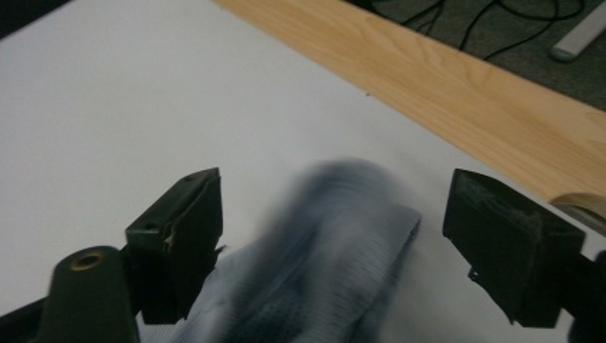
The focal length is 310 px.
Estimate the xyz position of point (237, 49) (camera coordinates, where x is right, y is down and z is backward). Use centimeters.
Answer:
(-5.9, -11.1, -28.2)

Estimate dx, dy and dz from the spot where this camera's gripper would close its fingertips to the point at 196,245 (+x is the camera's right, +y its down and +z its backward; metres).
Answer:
(-0.035, 0.012, 0.035)

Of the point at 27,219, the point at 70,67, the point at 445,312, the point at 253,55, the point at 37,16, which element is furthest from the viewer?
the point at 37,16

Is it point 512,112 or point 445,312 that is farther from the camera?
point 512,112

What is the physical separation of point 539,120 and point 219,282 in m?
0.23

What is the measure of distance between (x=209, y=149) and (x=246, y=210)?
0.06m

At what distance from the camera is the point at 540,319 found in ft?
0.23

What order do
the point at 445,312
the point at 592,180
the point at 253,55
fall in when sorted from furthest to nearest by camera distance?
the point at 253,55 > the point at 592,180 > the point at 445,312

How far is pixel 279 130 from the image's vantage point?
221mm

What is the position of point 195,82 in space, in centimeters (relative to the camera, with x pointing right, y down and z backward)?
(-9.2, -7.6, -26.6)

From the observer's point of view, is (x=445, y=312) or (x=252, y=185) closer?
(x=445, y=312)

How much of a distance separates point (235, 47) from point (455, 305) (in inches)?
10.26

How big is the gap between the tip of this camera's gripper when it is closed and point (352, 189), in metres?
0.08

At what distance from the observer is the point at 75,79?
0.30 metres

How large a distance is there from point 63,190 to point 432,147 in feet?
0.85

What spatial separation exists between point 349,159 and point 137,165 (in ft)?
0.50

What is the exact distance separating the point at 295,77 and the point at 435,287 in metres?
0.18

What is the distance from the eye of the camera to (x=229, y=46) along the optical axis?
286mm

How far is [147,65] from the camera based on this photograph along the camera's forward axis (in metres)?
0.29

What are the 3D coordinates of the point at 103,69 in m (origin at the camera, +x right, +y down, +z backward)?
(-0.194, -0.100, -0.302)

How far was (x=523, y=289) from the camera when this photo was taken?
0.221 feet

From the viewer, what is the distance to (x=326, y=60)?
283mm

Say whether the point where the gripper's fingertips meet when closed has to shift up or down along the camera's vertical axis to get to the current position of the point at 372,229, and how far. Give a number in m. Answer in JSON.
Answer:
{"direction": "down", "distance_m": 0.023}

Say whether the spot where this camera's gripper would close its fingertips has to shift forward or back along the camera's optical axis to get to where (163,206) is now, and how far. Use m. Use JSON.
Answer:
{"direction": "back", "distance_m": 0.039}

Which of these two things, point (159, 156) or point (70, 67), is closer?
point (159, 156)

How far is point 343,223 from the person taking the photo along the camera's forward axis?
16.4 cm

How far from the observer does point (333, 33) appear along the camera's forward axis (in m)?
0.30
